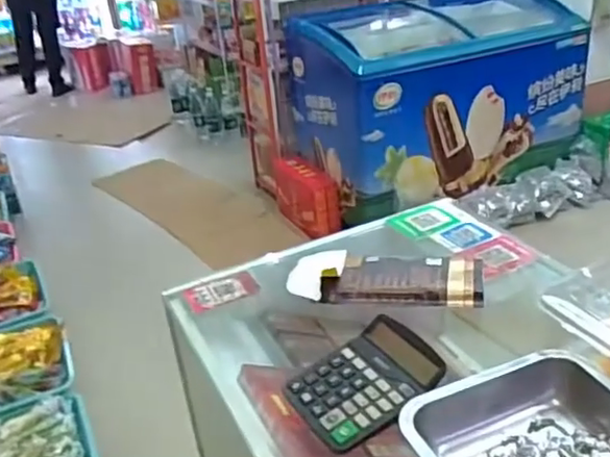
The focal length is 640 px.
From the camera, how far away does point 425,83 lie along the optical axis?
2416 mm

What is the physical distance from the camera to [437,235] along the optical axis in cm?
95.1

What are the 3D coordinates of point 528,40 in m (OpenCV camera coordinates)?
(0.912, -0.769, 2.546)

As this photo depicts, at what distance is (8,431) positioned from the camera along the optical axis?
5.265 feet

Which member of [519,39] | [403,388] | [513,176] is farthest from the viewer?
[513,176]

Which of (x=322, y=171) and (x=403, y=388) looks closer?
(x=403, y=388)

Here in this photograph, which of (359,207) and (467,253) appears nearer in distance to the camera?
(467,253)

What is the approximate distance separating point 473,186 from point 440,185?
0.720 ft

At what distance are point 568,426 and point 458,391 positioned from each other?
4.54 inches

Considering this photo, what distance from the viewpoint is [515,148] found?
2.771 m

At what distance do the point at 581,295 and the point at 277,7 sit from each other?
92.14 inches

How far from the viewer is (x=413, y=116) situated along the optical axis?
2467 millimetres

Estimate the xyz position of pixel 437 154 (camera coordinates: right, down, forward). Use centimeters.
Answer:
(55.0, -30.6, 260.3)

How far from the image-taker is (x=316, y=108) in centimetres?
263.8

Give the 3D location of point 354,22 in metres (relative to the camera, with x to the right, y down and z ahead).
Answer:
(0.222, -0.910, 2.818)

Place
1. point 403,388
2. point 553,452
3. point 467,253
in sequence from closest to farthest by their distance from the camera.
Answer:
1. point 553,452
2. point 403,388
3. point 467,253

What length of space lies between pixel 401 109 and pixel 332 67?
0.317 m

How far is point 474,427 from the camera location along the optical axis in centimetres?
60.4

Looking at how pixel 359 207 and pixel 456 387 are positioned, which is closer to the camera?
pixel 456 387

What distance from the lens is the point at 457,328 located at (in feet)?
3.886

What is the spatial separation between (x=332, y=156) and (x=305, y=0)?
0.671 meters

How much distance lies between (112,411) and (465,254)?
1.426 metres

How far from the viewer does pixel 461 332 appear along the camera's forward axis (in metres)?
1.185
